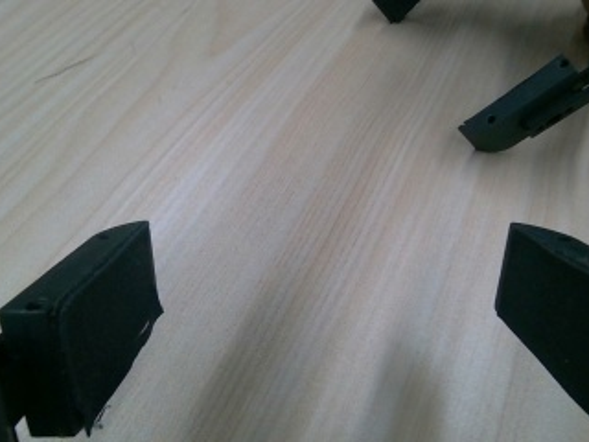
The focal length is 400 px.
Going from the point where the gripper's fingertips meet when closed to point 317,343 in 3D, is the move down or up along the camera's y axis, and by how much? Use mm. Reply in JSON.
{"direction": "down", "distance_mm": 31}

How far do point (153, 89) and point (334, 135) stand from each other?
86 millimetres

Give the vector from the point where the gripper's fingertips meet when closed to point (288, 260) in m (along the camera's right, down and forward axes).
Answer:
(-0.011, 0.006, 0.027)

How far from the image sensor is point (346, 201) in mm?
153

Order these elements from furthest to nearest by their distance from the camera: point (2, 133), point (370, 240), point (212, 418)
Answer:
point (2, 133) → point (370, 240) → point (212, 418)

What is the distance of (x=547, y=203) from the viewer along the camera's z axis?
15.5 centimetres

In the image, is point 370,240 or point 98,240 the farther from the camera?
point 370,240

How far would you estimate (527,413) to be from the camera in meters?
0.117

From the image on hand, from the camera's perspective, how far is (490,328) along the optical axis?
12.9 cm

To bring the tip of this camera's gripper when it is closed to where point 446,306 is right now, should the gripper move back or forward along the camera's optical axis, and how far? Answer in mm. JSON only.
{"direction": "forward", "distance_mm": 19}

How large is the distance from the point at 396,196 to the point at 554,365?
0.287 feet

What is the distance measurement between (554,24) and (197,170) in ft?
0.676

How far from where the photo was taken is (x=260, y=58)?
195 millimetres

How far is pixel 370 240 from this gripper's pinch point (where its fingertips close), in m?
0.037

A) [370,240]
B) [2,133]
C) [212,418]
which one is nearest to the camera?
[212,418]

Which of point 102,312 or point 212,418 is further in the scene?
point 212,418

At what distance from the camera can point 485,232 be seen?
0.486 ft

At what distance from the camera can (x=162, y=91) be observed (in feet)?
0.597

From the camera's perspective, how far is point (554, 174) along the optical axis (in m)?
0.163

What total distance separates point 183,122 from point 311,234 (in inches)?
3.03

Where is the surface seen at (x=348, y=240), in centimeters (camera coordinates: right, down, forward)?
(2.0, 0.7, 14.5)

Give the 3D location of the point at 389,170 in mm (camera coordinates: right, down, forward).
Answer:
(38, -20, 162)

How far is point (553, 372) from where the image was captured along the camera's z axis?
0.255 feet

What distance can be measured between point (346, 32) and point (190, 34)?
8.1 centimetres

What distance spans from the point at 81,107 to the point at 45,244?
68 mm

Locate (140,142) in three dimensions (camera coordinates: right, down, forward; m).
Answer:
(-0.064, -0.033, 0.166)

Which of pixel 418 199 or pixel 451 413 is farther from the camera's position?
pixel 418 199
